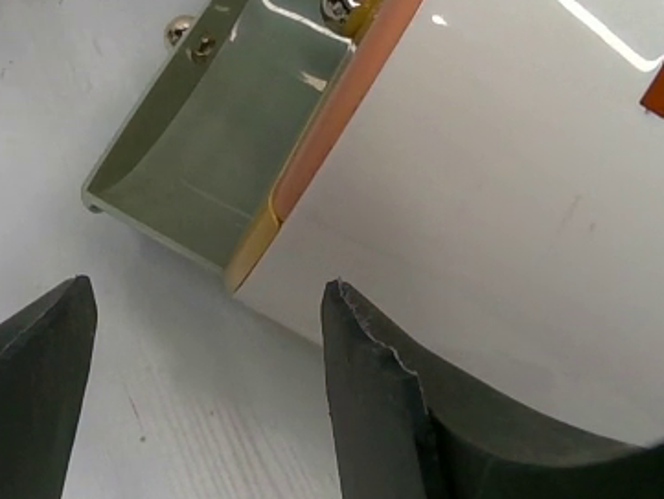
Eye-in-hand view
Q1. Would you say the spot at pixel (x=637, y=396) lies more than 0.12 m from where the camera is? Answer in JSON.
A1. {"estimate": true}

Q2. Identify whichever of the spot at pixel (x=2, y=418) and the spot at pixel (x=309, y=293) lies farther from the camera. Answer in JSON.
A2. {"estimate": "spot at pixel (x=309, y=293)"}

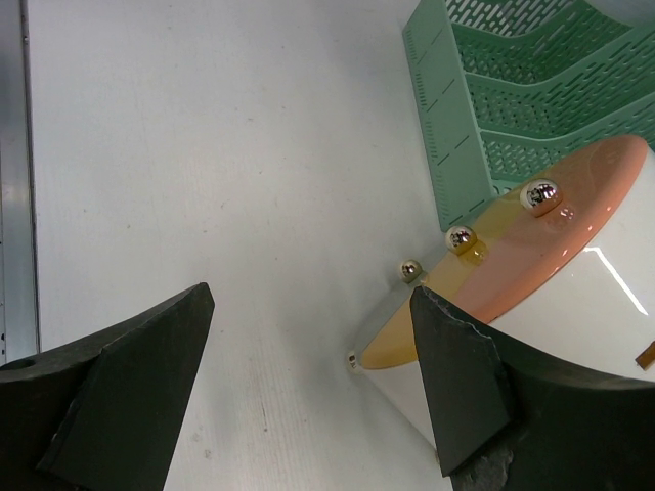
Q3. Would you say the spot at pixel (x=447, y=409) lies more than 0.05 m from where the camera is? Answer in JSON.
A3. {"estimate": true}

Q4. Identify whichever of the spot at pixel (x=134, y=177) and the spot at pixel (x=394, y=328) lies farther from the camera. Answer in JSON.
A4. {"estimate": "spot at pixel (x=134, y=177)"}

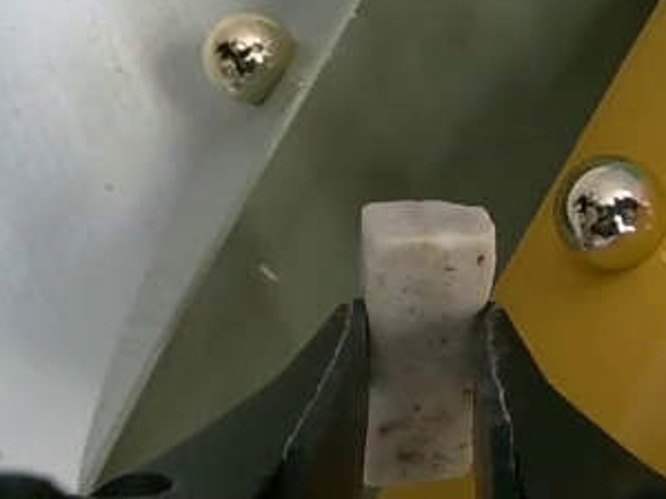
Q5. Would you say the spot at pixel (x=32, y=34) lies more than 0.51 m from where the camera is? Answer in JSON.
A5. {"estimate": false}

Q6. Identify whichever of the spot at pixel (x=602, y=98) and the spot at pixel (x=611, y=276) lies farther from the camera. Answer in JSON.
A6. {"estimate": "spot at pixel (x=602, y=98)"}

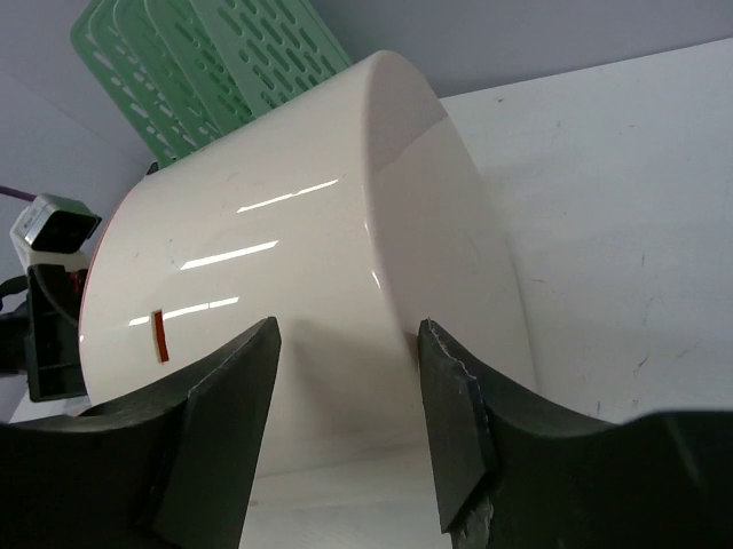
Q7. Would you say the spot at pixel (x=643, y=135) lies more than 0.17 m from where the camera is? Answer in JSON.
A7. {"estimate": true}

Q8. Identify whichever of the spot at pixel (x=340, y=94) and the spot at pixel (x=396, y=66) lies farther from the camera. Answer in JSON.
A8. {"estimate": "spot at pixel (x=396, y=66)"}

